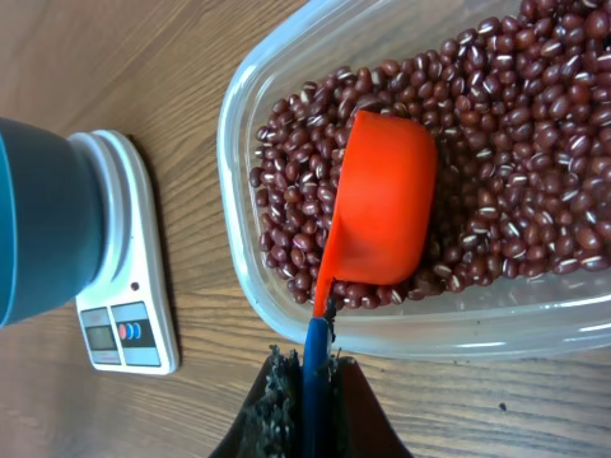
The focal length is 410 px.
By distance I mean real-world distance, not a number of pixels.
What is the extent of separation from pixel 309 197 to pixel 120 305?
0.880 ft

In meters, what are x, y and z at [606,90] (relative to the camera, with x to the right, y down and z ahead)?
(0.091, -0.042, 0.119)

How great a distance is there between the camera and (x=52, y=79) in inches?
20.59

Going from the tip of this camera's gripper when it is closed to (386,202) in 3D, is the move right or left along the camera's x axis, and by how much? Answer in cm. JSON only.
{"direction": "right", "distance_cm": 2.1}

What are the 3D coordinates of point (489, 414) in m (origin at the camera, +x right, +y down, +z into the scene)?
(0.080, 0.081, 0.176)

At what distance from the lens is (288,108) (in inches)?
6.75

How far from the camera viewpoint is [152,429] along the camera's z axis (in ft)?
1.259

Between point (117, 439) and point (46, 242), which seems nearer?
point (46, 242)

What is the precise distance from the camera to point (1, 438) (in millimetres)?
763

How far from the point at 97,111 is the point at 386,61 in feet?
1.240

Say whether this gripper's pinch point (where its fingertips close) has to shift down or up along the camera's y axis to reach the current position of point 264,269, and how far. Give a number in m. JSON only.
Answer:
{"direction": "up", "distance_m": 0.019}

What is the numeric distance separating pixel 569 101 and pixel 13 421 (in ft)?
2.929

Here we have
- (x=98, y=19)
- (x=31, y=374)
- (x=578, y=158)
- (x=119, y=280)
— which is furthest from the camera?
(x=31, y=374)

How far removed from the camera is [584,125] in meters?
0.128

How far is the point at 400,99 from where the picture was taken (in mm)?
159

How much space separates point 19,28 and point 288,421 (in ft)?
2.358

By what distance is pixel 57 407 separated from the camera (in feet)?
1.817

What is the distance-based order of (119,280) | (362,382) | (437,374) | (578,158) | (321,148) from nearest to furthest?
(362,382) → (578,158) → (321,148) → (437,374) → (119,280)

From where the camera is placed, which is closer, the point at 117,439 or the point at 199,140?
the point at 199,140

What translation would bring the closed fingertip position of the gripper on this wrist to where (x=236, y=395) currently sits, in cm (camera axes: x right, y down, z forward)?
(-5.3, 8.4, 20.1)

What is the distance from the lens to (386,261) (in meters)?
0.136

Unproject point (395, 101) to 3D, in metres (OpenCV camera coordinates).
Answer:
(0.035, -0.050, 0.159)

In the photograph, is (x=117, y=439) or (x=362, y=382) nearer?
(x=362, y=382)

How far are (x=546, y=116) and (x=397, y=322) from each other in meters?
0.087

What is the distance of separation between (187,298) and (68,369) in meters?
0.300

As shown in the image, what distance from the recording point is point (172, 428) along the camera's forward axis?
359mm

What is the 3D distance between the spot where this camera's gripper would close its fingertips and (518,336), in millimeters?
50
